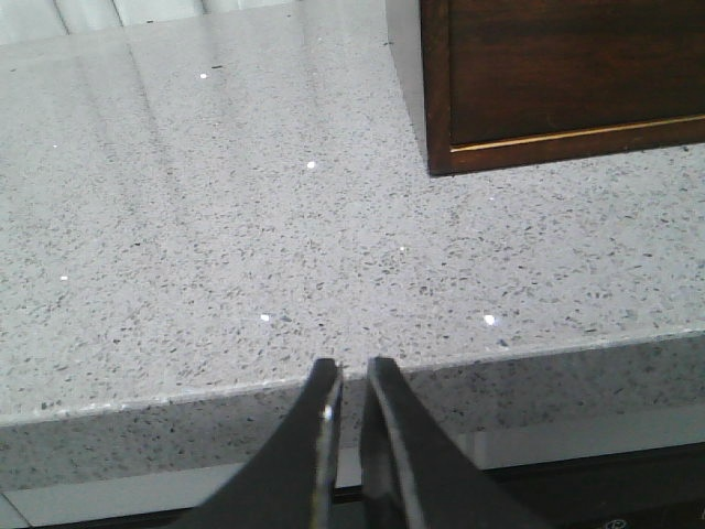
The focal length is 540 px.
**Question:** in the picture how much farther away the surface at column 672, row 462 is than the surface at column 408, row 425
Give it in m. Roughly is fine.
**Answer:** 0.13 m

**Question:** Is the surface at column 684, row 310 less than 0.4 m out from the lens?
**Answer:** Yes

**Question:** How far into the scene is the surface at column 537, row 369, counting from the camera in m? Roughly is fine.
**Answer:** 0.18 m

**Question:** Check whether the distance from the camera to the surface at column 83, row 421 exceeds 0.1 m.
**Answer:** Yes

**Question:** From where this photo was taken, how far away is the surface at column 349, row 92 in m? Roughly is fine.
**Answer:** 0.40 m

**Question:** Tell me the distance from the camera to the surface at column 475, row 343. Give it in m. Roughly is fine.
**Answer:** 0.19 m

